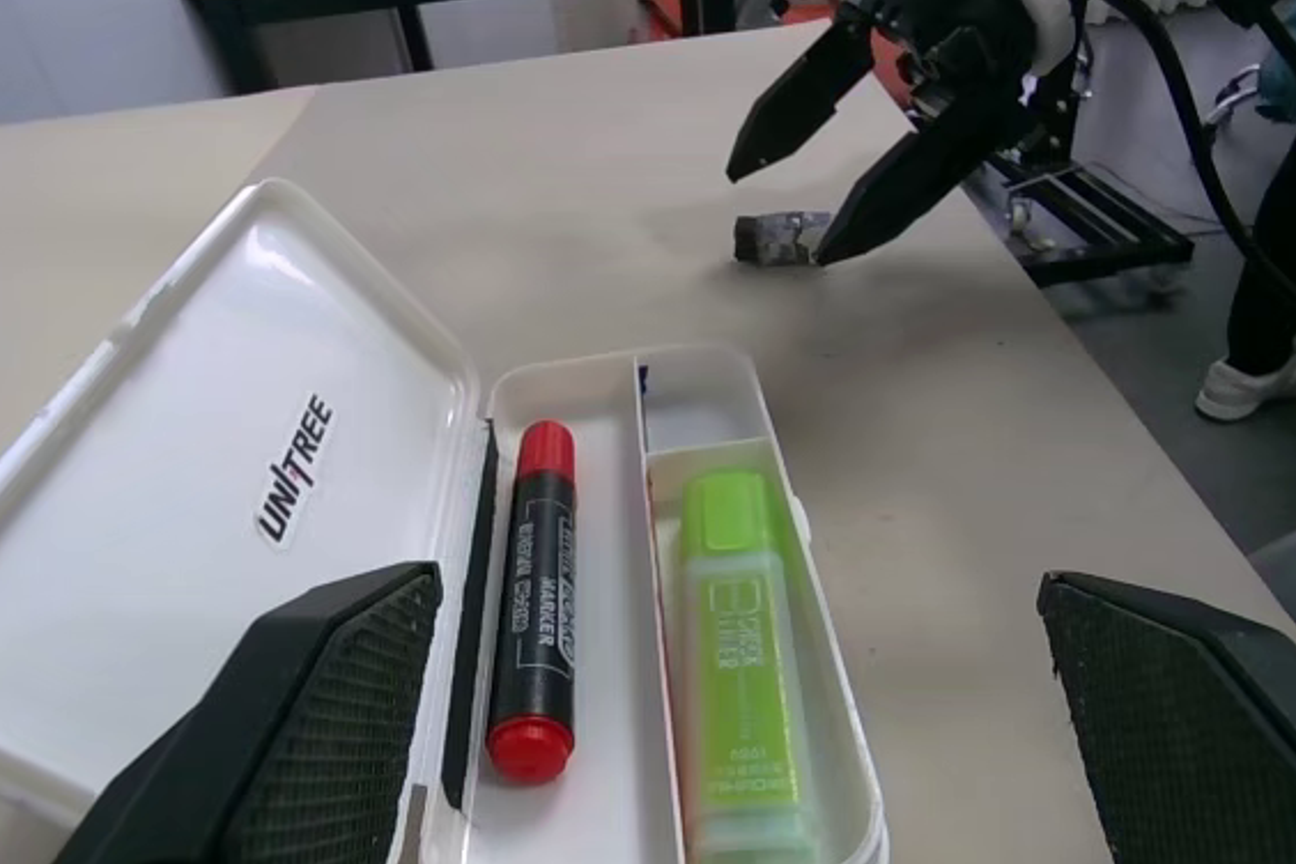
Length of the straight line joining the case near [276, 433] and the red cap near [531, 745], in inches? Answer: 3.7 in
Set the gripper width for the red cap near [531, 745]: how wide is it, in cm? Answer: 1.7 cm
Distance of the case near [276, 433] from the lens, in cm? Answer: 20.9 cm
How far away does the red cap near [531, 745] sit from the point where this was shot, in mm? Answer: 188 mm
